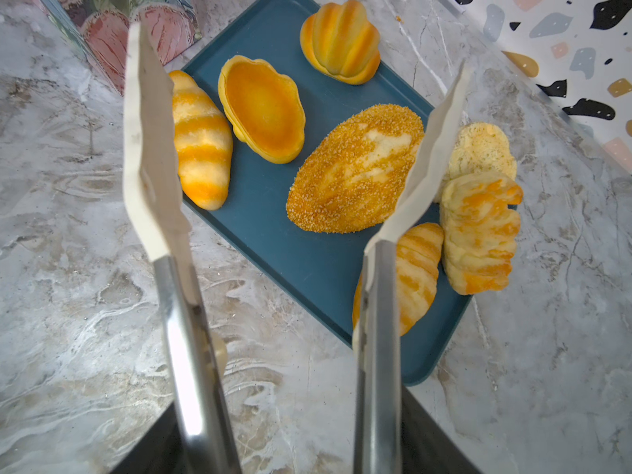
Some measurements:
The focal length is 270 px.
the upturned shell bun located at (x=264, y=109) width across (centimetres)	6.8
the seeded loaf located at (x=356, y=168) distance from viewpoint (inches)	9.2
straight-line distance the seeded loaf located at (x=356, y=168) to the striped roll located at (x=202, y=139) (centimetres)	14.0
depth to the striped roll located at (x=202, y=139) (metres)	0.240
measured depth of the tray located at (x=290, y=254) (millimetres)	272
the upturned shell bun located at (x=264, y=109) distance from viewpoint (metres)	0.240
